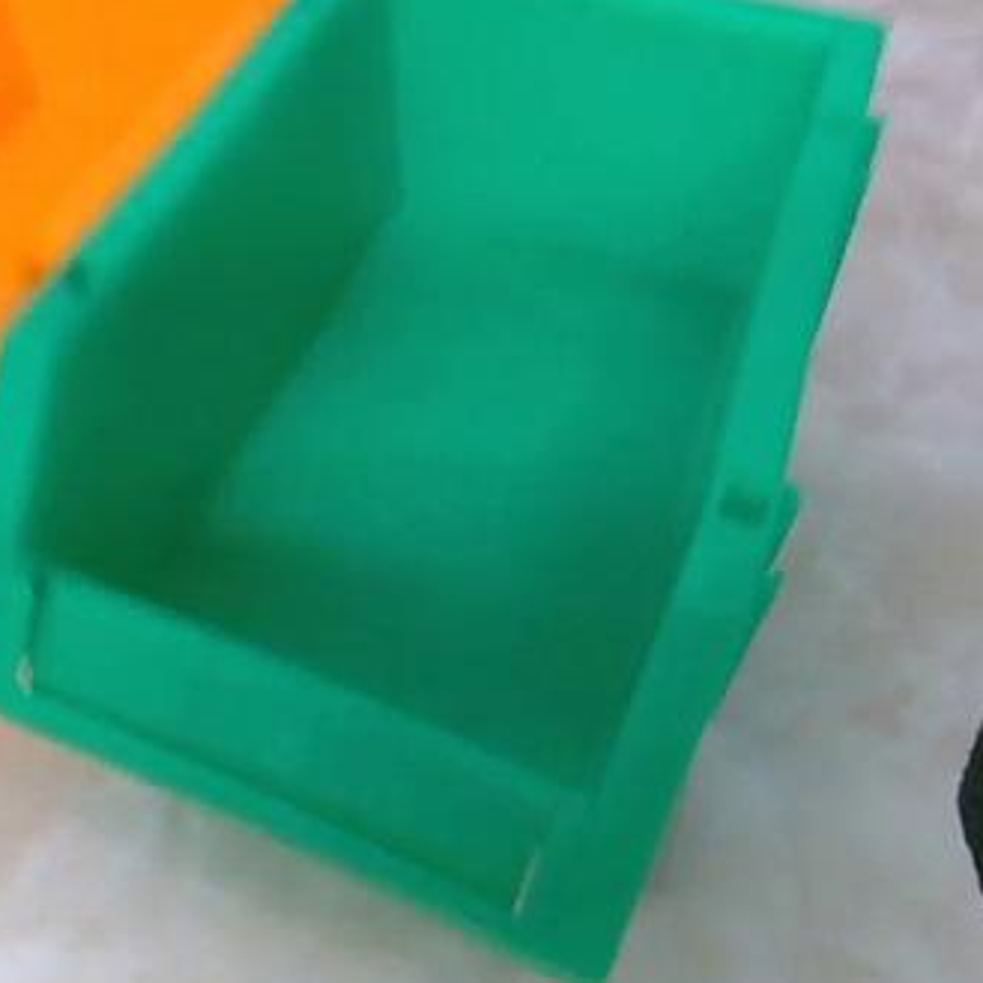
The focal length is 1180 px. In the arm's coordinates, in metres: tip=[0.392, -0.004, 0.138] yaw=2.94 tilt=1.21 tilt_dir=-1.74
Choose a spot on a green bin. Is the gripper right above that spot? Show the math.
Green bin: pixel (446, 488)
Where the gripper would land: below the image
Gap right in the image ≈ -0.001 m
Gap up in the image ≈ 0.114 m
Image right, in the arm's axes = (cos(yaw), sin(yaw)) = (cos(2.94), sin(2.94)) = (-0.980, 0.200)
Image up, in the arm's axes = (-sin(yaw), cos(yaw)) = (-0.200, -0.980)
Move = gap right × image right + gap up × image up = -0.001 × (-0.980, 0.200) + 0.114 × (-0.200, -0.980) = (-0.022, -0.112) m
Goal = tip + move = (0.392, -0.004) + (-0.022, -0.112) = (0.370, -0.116) m
Distance to move = √((-0.022)² + (-0.112)²) = 0.114 m
Lined up (within 0.02 m)? 0.114 ≥ 0.02, so no
